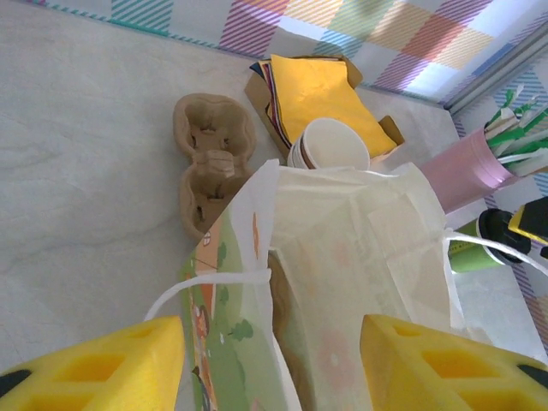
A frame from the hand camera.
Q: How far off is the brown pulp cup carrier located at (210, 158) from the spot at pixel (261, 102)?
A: Best guess: 17.1 centimeters.
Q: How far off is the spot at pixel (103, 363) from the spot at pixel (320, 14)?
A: Best guess: 63.1 centimeters.
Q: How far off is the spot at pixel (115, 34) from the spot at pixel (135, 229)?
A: Best guess: 32.0 centimeters.
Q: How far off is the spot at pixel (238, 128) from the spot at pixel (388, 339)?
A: Best guess: 42.2 centimeters.
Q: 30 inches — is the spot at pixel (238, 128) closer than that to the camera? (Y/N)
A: Y
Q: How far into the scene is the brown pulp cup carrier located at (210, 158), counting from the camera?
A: Roughly 41.5 centimeters from the viewpoint.
